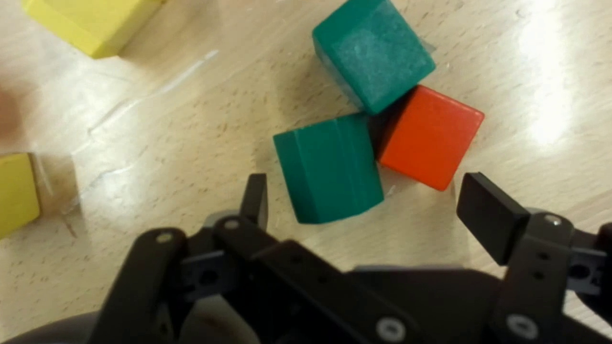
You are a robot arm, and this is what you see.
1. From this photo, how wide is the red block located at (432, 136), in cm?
3.2
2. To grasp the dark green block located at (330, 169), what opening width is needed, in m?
0.041
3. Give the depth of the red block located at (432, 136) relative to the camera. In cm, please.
14.7
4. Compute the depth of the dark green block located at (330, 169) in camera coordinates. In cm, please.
14.9
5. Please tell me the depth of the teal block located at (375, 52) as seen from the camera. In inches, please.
5.2
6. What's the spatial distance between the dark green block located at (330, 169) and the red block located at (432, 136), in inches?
1.8
